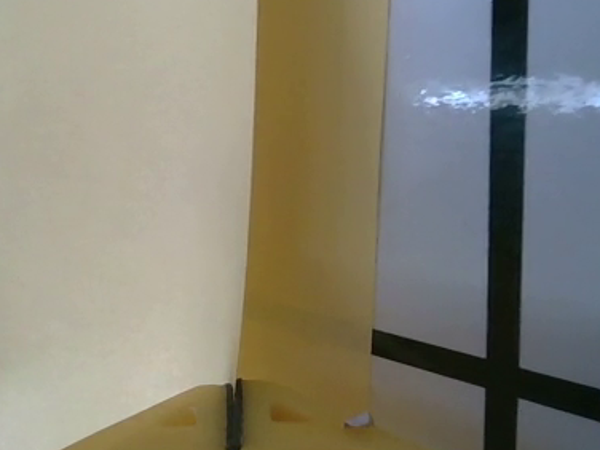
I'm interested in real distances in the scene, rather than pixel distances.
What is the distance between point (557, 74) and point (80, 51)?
6.5 centimetres

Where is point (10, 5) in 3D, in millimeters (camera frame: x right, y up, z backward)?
(-45, 34, -92)

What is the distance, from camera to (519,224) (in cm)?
7.6

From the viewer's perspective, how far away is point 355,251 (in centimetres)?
9.0

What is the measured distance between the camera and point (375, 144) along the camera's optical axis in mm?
84

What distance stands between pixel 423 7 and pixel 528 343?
4.2 centimetres

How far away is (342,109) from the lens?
85 millimetres

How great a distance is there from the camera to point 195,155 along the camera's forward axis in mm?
90

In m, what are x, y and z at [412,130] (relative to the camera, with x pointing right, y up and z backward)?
(0.014, 0.012, -0.080)

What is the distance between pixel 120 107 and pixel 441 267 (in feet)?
0.167

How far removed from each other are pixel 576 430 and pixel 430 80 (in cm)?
4.4

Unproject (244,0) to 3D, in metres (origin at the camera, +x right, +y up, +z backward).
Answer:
(-0.007, 0.030, -0.083)

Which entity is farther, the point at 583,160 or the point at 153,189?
the point at 153,189

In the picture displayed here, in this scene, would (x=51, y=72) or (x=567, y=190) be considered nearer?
(x=567, y=190)

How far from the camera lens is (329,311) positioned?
95 millimetres

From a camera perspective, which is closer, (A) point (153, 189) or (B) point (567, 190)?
(B) point (567, 190)

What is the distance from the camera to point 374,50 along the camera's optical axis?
0.264 feet

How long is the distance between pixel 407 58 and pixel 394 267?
0.090ft

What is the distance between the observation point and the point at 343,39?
3.25 inches

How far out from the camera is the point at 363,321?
0.092 meters
